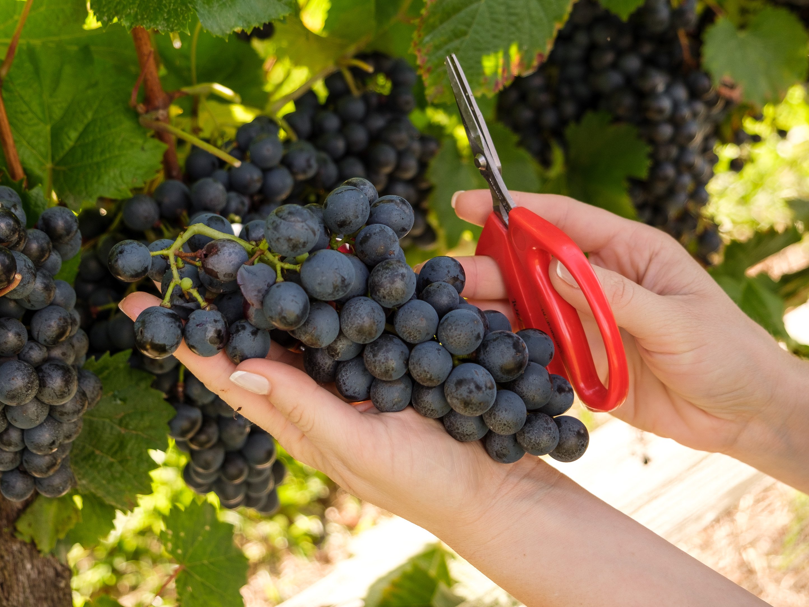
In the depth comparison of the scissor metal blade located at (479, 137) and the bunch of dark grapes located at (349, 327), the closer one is the bunch of dark grapes.
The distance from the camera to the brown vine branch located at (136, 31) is 410 millimeters.
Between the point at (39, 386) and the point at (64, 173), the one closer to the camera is the point at (39, 386).
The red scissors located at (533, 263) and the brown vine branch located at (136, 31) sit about 196 millimeters from each other.
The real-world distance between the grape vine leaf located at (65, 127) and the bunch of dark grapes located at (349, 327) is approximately 172 millimeters.
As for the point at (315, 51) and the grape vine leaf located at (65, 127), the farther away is the point at (315, 51).
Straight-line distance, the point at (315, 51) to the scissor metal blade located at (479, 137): 159 millimeters.
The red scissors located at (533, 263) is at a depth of 393 millimeters.
